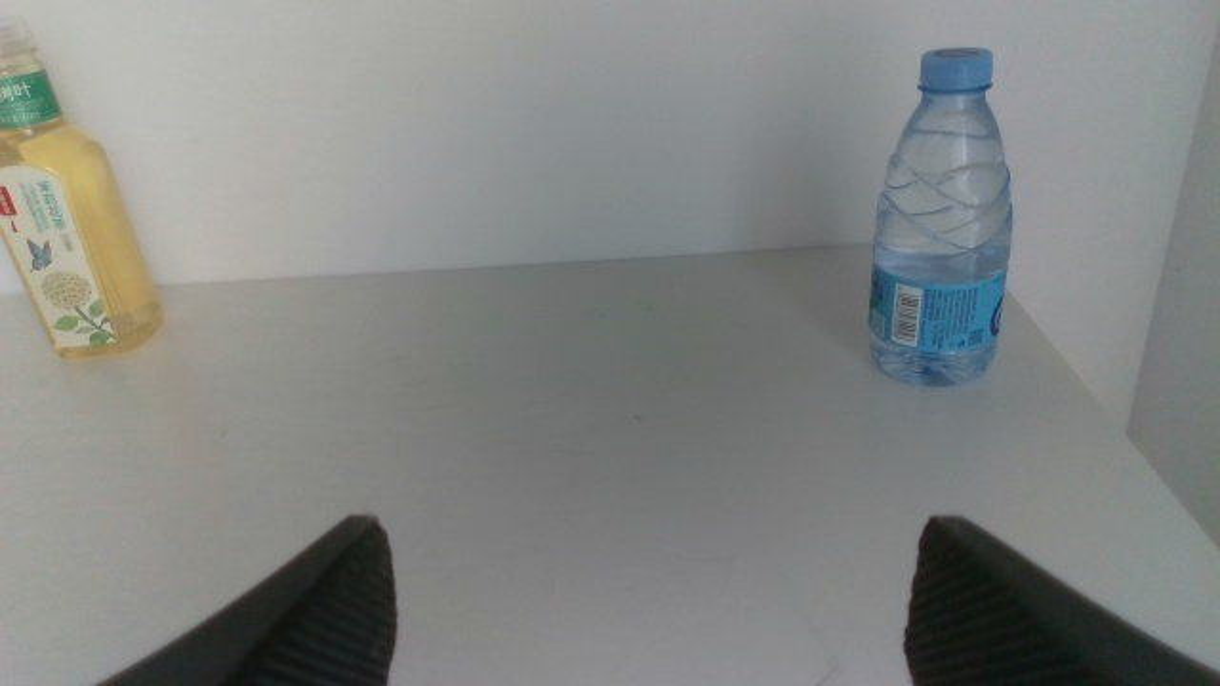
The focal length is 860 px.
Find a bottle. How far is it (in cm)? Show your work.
Location: (942, 241)
Edge pixels: (930, 383), (958, 47)
Size in the image = √((958 − 930)² + (383 − 47)²) = 337 px
Physical size ≈ 16.4 cm
Depth = focal length × physical size / size in the image = 860 × 16.4 / 337 = 41.9 cm
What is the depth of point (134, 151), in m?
0.619
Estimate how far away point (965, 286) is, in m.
0.410
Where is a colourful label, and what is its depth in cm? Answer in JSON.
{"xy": [938, 317], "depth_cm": 41.9}
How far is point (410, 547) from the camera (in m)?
0.373
